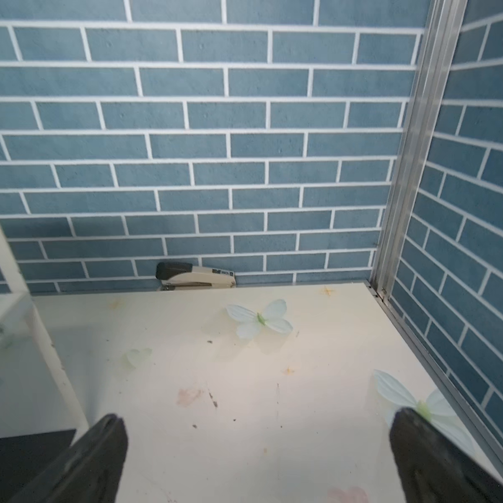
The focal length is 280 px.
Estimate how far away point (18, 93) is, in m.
0.42
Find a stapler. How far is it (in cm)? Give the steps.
Pixel: (195, 277)
Endpoints: (155, 275), (234, 275)
Apparent size = 234 - 155 = 79 px
Real size ~ 15.0 cm
Depth = focal length * real size / apparent size = 280 * 15.0 / 79 = 53.2 cm
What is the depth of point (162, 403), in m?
0.33
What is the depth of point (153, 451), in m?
0.28
